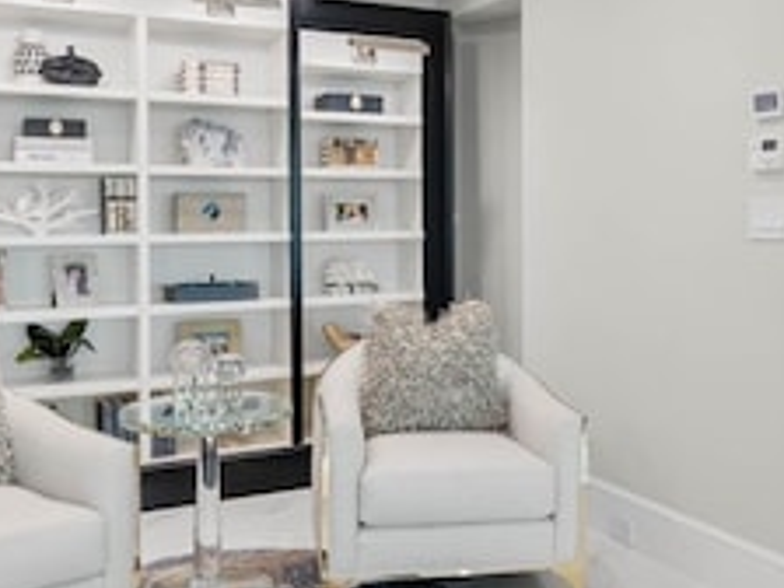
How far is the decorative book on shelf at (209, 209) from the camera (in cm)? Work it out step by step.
Edges: (171, 211), (247, 211)
Real size ≈ 36.7 cm
Size in the image = 247 - 171 = 76 px
Focal length ≈ 980 px
Depth = focal length * real size / size in the image = 980 * 36.7 / 76 = 473.2 cm
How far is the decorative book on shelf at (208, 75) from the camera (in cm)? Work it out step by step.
Edges: (173, 76), (242, 79)
Real size ≈ 32.3 cm
Size in the image = sqrt((242 - 173)^2 + (79 - 76)^2) = 69 px
Depth = focal length * real size / size in the image = 980 * 32.3 / 69 = 458.8 cm
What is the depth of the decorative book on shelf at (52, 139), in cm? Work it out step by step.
Edges: (11, 142), (93, 143)
Real size ≈ 35.8 cm
Size in the image = sqrt((93 - 11)^2 + (143 - 142)^2) = 82 px
Depth = focal length * real size / size in the image = 980 * 35.8 / 82 = 427.9 cm
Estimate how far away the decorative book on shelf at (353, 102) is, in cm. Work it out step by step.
Edges: (312, 100), (385, 104)
Real size ≈ 36.7 cm
Size in the image = sqrt((385 - 312)^2 + (104 - 100)^2) = 73 px
Depth = focal length * real size / size in the image = 980 * 36.7 / 73 = 492.7 cm
